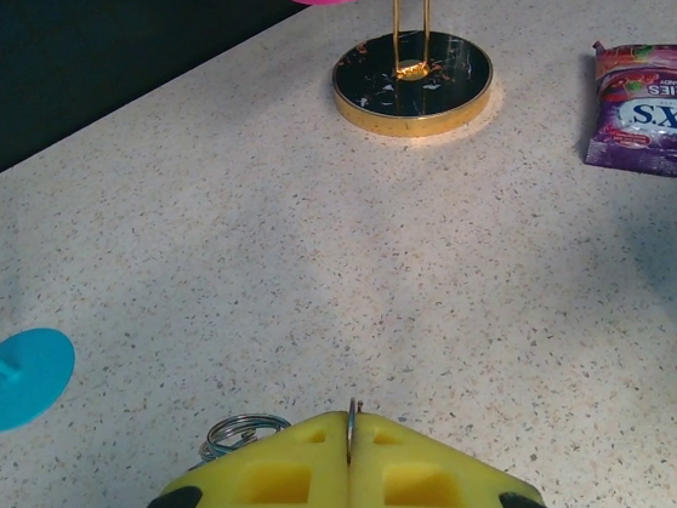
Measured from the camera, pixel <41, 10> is 17.1 inches away.
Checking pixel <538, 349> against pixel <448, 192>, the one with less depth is pixel <538, 349>.
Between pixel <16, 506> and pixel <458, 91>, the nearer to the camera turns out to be pixel <16, 506>.
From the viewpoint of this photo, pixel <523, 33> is 20.5 inches away.
